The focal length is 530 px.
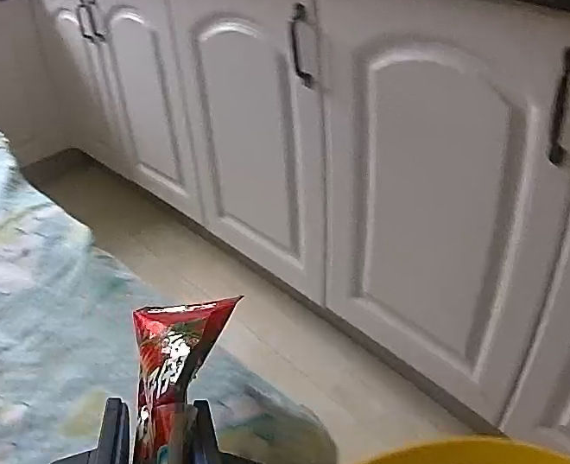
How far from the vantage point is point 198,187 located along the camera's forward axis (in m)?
1.21

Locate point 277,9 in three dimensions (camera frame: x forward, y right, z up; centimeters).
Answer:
(76.4, 0.3, 34.0)

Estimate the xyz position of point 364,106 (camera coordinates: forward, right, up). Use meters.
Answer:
(0.728, 0.116, 0.175)

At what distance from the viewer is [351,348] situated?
1.04 meters

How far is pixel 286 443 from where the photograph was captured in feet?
0.88

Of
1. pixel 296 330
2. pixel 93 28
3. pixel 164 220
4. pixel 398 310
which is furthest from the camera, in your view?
pixel 164 220

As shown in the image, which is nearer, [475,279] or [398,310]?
[475,279]

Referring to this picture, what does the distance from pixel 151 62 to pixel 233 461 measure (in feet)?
3.76

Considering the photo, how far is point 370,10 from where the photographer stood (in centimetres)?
64.4

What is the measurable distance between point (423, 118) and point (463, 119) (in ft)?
0.20

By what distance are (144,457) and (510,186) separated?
593mm

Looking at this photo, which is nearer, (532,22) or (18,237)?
(18,237)

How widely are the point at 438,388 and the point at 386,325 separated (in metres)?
0.16

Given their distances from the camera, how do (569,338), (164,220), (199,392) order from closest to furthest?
(199,392), (569,338), (164,220)

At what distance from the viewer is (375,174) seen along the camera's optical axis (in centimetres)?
76.9

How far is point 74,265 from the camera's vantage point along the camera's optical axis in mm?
348

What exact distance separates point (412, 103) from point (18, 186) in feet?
1.58

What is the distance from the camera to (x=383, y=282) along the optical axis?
33.50 inches

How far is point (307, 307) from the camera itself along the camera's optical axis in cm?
115.4

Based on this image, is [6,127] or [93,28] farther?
[6,127]

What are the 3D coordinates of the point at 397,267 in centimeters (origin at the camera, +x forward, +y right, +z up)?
(81.1, 17.6, -5.1)

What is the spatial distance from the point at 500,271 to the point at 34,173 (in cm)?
157.6

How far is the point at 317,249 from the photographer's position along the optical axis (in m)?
0.95
